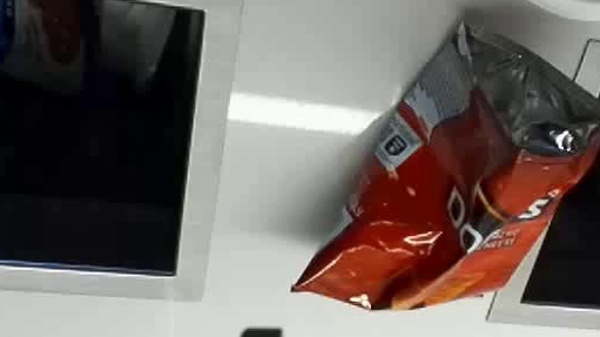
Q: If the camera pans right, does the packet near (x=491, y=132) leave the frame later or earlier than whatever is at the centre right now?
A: Later
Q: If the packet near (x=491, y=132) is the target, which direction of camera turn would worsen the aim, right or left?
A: Left
